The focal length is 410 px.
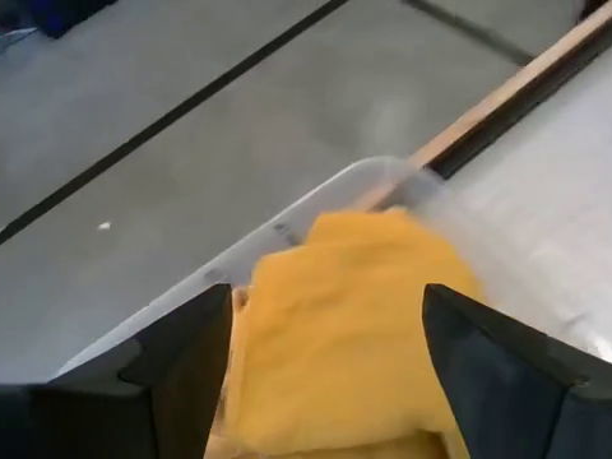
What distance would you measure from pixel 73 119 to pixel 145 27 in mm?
634

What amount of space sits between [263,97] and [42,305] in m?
1.172

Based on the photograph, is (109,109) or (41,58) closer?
(109,109)

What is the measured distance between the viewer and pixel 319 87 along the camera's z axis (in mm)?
1699

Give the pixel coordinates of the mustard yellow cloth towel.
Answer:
(349, 319)

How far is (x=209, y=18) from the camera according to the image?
2.055 m

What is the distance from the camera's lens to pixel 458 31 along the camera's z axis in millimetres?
1696

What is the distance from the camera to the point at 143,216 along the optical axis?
5.154 ft

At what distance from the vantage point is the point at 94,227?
1.591m

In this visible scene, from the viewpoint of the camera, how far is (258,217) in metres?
1.467

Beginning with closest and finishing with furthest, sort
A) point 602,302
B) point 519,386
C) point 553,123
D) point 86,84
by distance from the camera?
1. point 519,386
2. point 602,302
3. point 553,123
4. point 86,84

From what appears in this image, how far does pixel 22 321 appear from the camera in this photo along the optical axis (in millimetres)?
1458

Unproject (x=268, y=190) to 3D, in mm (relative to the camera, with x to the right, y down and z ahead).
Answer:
(-138, -142, 1512)

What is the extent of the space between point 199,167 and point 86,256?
1.793 ft

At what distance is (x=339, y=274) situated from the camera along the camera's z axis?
23.3cm

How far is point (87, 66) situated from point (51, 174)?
0.664 m

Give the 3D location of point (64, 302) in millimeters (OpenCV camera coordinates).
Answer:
(-875, 265, 1460)

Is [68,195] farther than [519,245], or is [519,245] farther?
[68,195]
